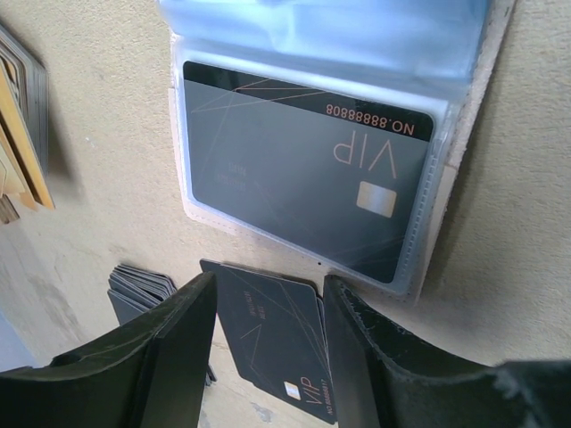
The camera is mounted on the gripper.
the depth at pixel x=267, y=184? Approximately 13.2 cm.
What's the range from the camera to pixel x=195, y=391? Approximately 11.1 cm.
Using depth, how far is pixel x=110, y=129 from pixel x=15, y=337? Approximately 56.6 cm.
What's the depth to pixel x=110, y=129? Approximately 18.7 cm.
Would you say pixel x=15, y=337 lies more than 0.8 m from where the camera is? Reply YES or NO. NO.
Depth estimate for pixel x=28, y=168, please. Approximately 21.5 cm.
